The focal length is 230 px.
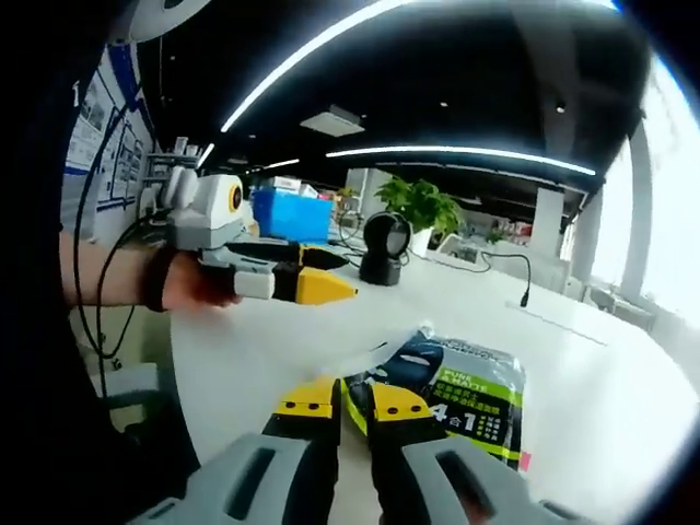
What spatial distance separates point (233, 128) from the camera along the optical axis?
13.165 ft

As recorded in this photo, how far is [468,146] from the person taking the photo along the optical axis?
11.138 ft

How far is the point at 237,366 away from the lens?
15.5cm

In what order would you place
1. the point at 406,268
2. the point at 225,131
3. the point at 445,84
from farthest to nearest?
the point at 225,131 > the point at 445,84 > the point at 406,268

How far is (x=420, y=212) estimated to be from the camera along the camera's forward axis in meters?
0.850

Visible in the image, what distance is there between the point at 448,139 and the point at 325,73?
2392 mm

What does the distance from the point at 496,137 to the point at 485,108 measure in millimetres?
764

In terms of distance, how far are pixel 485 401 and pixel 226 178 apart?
27.4cm

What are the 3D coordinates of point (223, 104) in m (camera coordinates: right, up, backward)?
(-2.600, 3.048, -2.851)

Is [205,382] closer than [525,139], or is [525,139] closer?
[205,382]

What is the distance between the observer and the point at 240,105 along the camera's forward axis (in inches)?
108.84

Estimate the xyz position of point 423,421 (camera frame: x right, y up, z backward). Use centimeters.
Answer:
(2.2, -5.6, -7.0)

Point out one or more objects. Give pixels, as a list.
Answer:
- white counter [613,383]

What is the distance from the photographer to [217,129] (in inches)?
152.59

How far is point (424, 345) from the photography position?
0.200 m

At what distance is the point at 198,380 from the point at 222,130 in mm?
5844

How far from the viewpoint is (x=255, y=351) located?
181 mm
